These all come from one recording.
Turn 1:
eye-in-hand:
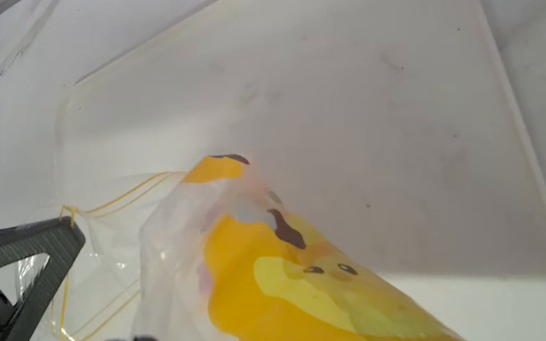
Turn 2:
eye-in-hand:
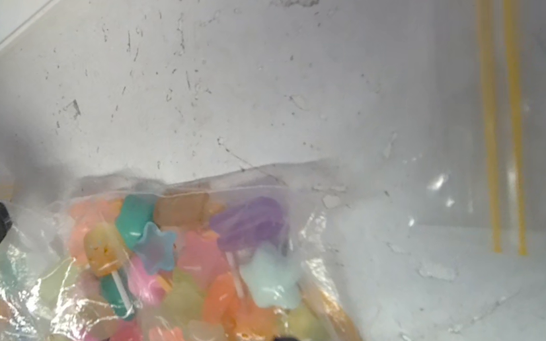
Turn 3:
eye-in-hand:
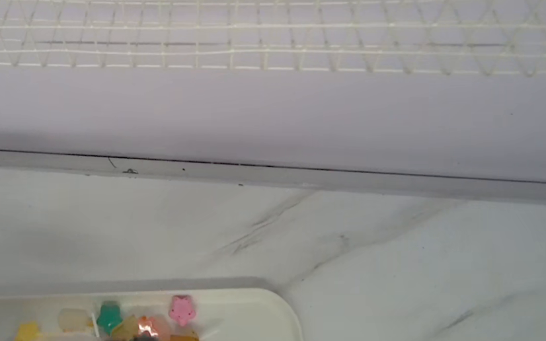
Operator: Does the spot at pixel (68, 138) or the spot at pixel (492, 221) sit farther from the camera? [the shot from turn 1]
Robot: The spot at pixel (68, 138)
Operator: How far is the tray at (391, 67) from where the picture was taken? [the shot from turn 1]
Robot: Around 11.4 in
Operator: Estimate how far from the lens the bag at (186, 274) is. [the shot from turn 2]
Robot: Around 7.7 in
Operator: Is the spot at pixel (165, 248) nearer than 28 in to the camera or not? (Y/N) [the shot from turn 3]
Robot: Y
